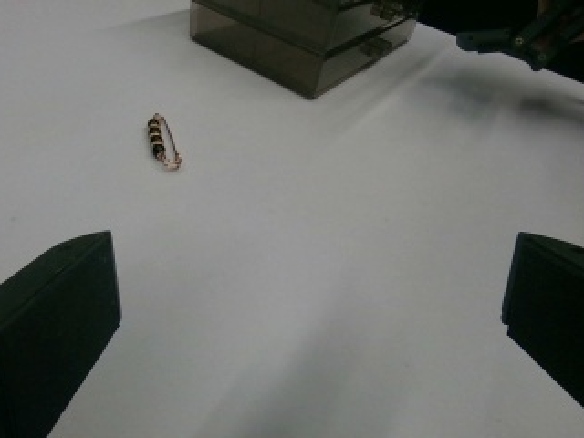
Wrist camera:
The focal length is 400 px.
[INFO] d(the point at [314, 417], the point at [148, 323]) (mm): 75
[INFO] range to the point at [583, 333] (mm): 72
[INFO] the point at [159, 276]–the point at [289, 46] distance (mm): 213
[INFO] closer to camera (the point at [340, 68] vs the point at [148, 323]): point at [148, 323]
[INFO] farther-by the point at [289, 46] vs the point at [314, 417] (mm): 155
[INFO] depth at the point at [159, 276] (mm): 176
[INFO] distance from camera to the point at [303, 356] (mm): 165
